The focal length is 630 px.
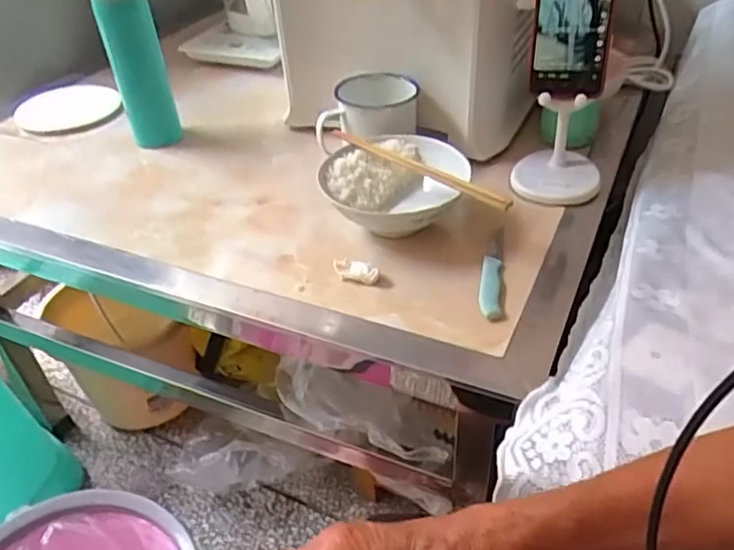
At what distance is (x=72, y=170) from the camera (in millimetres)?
797

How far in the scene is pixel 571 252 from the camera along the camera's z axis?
2.514 ft

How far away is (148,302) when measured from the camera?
625mm

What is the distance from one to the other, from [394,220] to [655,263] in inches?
9.65

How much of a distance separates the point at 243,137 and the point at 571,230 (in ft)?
1.447

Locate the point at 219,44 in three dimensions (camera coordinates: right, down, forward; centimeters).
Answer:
(-23.1, -36.1, 101.6)

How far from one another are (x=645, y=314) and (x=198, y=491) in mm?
762

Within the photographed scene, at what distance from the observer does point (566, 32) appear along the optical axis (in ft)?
2.055

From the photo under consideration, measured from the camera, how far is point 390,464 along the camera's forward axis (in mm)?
712

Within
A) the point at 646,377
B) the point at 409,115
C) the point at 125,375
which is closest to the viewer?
the point at 646,377

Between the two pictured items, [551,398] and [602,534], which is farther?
[551,398]

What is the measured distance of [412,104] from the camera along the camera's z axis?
0.719m

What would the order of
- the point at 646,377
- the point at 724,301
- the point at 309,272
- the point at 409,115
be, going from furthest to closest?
the point at 409,115 → the point at 309,272 → the point at 724,301 → the point at 646,377

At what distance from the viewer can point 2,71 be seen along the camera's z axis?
98.7cm

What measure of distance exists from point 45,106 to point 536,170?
681 mm

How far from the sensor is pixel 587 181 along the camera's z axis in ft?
2.302

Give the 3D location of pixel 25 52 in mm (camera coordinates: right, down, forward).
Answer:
(-529, -343, 1009)

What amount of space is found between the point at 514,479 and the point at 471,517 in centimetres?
8.4

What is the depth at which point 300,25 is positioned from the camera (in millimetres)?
729

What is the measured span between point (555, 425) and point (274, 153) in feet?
1.696

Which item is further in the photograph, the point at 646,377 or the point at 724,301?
the point at 724,301

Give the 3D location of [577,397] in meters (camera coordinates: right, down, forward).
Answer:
(0.154, 0.089, 0.451)

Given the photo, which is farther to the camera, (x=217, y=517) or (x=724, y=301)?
(x=217, y=517)
